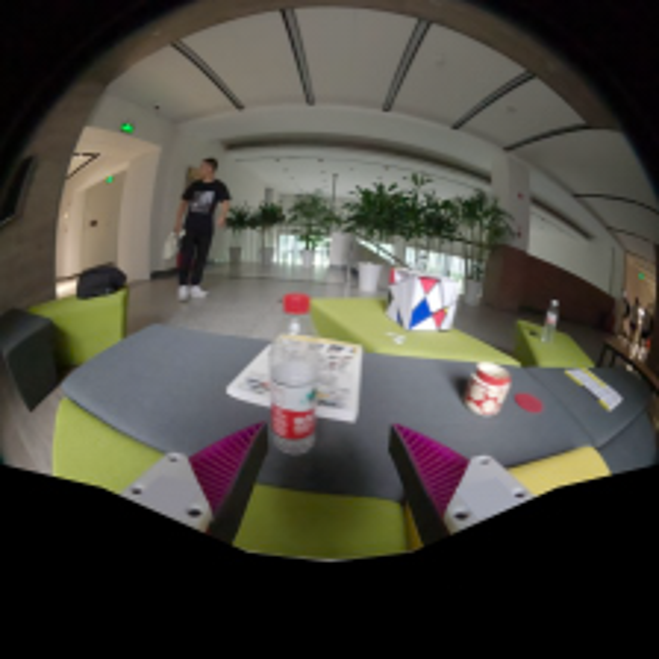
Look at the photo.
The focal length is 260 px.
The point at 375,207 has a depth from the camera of 10.9 feet.
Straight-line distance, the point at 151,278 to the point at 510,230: 20.0 feet.
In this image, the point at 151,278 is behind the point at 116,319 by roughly 8.6 feet.
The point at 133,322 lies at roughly 6.0 feet from the camera.
